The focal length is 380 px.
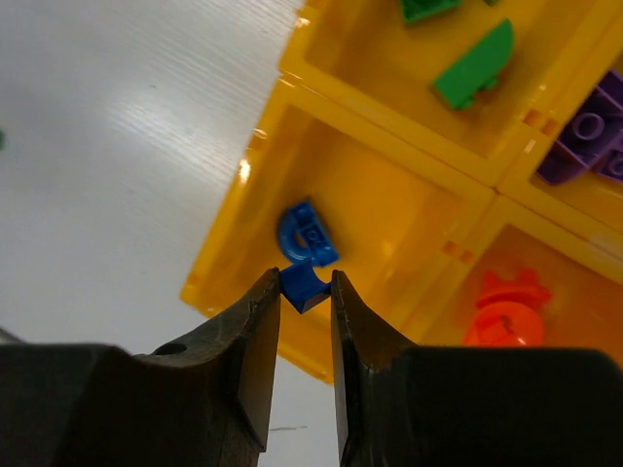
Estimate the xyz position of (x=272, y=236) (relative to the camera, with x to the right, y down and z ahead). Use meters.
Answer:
(-0.035, 0.004, 0.284)

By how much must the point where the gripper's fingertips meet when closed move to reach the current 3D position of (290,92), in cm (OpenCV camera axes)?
(-0.8, -8.5, 3.3)

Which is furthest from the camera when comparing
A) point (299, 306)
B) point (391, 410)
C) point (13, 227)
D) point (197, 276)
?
point (13, 227)

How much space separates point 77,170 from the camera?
11.77 inches

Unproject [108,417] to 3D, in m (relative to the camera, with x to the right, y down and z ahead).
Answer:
(-0.021, 0.018, 0.037)

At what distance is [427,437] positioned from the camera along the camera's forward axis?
0.099ft

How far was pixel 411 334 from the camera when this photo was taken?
0.684 feet

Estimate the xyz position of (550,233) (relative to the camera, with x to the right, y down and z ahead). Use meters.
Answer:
(0.111, 0.001, 0.182)

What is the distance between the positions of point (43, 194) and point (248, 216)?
0.204 metres

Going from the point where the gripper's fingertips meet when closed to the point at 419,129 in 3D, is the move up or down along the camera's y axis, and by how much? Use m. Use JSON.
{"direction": "up", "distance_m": 0.066}

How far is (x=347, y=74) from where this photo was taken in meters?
0.244

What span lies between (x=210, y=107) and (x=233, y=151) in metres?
0.034

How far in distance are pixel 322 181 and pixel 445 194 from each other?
3.37 inches

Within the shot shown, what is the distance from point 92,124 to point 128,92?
0.040m

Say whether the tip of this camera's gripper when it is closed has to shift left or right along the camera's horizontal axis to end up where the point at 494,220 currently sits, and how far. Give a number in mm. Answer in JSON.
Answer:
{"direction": "right", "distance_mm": 90}

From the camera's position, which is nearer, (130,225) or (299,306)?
(299,306)

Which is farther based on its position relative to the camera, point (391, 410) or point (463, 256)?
point (463, 256)

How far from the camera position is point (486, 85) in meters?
0.209

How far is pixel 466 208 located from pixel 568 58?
0.075 metres

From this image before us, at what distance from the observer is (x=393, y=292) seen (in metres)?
0.234

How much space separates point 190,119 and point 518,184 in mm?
217

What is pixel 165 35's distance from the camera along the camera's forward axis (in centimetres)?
25.9

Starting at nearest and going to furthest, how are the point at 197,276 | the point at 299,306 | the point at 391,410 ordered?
the point at 391,410 < the point at 299,306 < the point at 197,276

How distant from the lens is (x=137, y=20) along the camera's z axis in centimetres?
25.9

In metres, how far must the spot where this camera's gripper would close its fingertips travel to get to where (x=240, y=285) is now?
0.158

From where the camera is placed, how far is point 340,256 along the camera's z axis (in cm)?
28.2

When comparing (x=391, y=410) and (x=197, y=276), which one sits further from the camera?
(x=197, y=276)
